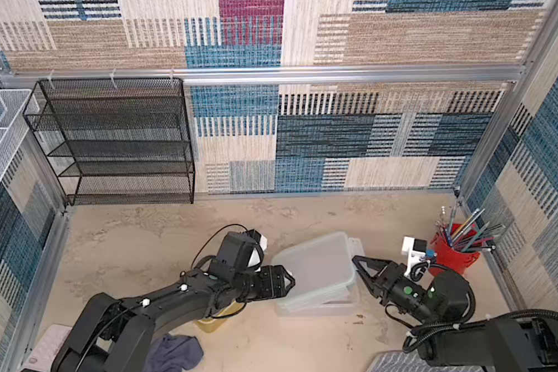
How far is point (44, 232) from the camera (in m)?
1.19
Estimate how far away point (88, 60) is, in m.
0.94
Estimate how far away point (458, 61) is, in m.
0.96
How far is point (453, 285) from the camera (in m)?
0.72
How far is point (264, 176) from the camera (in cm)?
121.9
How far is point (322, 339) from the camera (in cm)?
93.9
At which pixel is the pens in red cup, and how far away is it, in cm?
(466, 234), 100.1 cm
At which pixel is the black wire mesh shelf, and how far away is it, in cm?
(105, 139), 111.1 cm
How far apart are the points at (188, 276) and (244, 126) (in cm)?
53.4
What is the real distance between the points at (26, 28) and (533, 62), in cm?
109.7
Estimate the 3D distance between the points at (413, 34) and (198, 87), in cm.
49.0
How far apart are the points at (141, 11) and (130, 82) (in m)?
0.15
